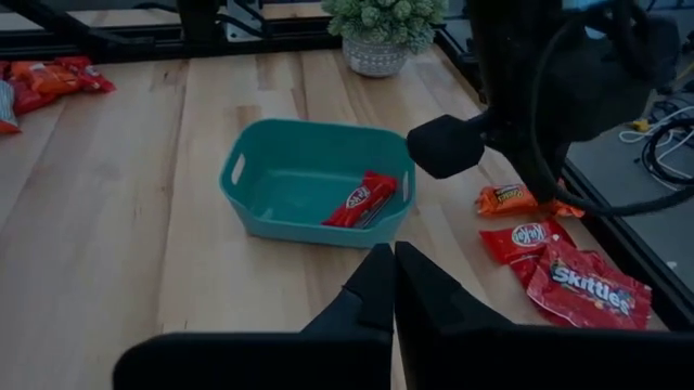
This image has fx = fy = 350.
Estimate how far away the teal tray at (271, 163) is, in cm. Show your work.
Real span: about 11.0 cm
Edges: (311, 242), (324, 123)
Span in the image = sqrt((324 - 311)^2 + (242 - 123)^2) = 120 px
Distance = focal length * real span / span in the image = 350 * 11.0 / 120 = 32.1 cm
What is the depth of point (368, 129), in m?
0.32
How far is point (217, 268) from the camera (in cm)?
28.9
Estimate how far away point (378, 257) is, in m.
0.09
